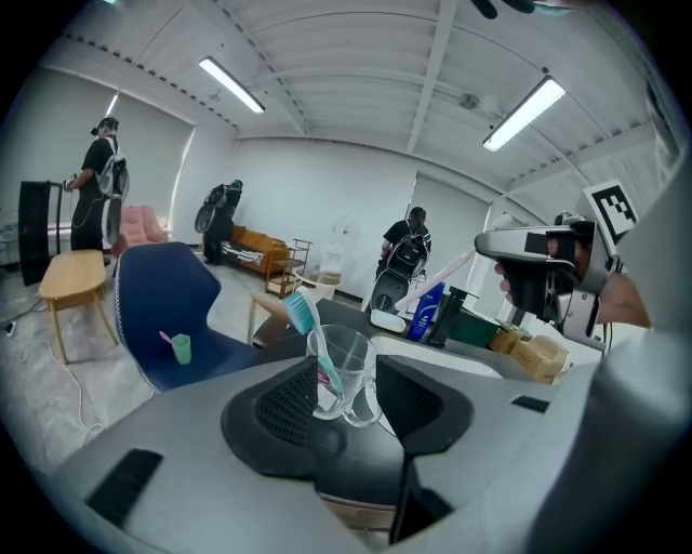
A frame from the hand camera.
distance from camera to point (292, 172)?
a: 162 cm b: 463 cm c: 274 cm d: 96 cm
c
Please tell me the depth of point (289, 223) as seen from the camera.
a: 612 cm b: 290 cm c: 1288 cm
b
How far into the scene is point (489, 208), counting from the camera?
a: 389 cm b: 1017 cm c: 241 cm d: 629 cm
c
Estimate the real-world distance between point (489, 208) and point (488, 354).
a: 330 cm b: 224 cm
a
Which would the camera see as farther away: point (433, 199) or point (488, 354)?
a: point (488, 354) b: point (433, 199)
b
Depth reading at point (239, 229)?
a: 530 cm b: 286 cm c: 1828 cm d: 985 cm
b
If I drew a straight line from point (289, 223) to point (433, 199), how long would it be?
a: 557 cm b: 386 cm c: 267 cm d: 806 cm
c
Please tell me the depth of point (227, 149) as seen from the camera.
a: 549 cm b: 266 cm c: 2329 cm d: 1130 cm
b
